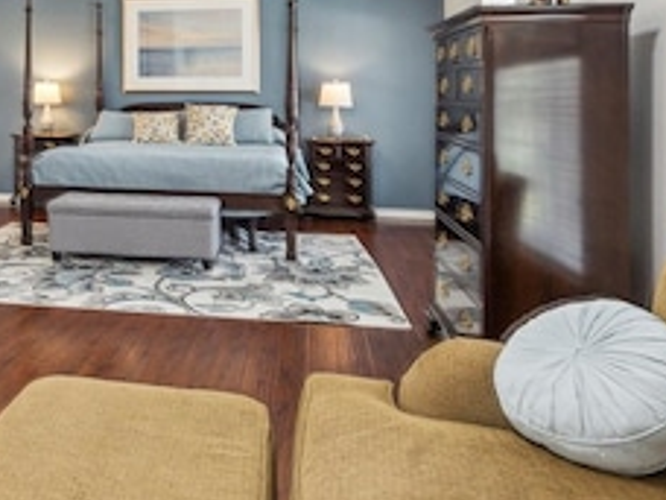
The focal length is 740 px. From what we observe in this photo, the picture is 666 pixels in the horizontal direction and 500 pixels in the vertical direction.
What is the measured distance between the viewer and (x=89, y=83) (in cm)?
698

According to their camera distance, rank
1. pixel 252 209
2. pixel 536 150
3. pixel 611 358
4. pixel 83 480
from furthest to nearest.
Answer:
1. pixel 252 209
2. pixel 536 150
3. pixel 611 358
4. pixel 83 480

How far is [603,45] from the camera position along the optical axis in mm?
2969

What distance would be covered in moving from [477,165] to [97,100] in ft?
15.8

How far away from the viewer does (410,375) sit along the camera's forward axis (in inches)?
80.7

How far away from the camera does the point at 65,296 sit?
4.11m

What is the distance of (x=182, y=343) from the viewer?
11.6 feet

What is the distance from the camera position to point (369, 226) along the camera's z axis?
6.84m

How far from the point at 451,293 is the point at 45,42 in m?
5.12

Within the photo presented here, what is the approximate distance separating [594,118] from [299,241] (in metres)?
3.25

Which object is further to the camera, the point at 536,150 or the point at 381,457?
the point at 536,150

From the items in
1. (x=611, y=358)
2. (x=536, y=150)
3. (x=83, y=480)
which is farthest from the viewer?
(x=536, y=150)

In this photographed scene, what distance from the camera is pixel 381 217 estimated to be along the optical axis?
7230 millimetres

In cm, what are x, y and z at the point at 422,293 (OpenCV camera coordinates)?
(44, 21, 476)

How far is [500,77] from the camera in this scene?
3.05m

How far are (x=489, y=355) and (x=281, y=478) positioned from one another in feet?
2.69

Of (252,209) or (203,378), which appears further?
(252,209)

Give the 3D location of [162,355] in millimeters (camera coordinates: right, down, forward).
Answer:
(-781, 468, 3374)

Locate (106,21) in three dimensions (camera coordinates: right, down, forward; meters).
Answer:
(-2.21, -2.25, 6.86)

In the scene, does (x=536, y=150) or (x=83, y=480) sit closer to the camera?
(x=83, y=480)

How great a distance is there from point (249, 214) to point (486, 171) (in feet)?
9.59

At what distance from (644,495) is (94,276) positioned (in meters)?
3.59

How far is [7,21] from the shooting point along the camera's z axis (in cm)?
677
